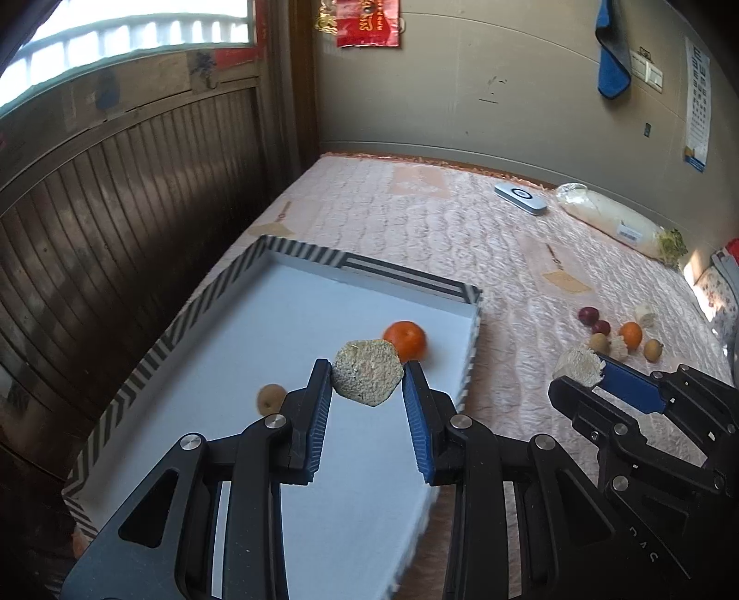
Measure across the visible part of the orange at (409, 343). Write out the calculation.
Physical size ≈ 3.3 cm
Opposite edges: (394, 323), (421, 358)
Apparent size = √((421 − 394)² + (358 − 323)²) = 44 px
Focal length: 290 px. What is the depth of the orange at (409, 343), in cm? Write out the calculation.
Depth = focal length × physical size / apparent size = 290 × 3.3 / 44 = 21.8 cm
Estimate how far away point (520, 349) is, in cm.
22.5
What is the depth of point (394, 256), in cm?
31.4
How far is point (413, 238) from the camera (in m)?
0.34
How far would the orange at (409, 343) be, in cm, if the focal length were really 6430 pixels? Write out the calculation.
Depth = focal length × physical size / apparent size = 6430 × 3.3 / 44 = 482.2 cm
